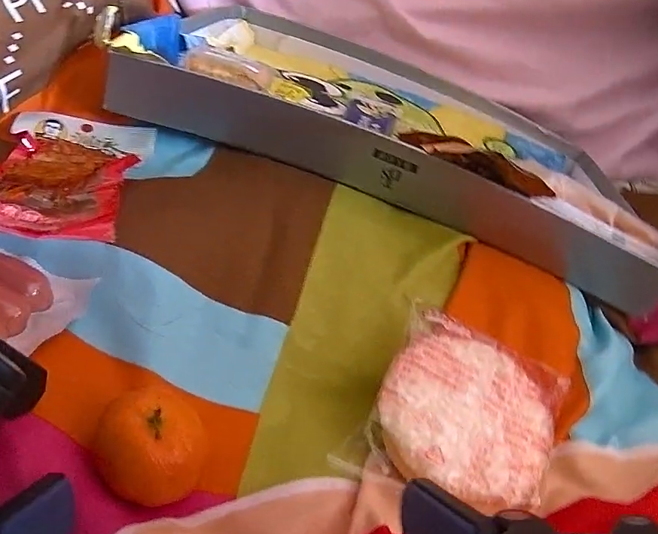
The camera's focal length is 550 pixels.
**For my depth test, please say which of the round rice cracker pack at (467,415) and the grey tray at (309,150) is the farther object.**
The grey tray.

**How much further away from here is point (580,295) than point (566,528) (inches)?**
About 4.8in.

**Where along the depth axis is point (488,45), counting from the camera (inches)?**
About 19.1in.

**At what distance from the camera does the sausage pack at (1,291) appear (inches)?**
About 6.7in.

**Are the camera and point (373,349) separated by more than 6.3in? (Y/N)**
Y.

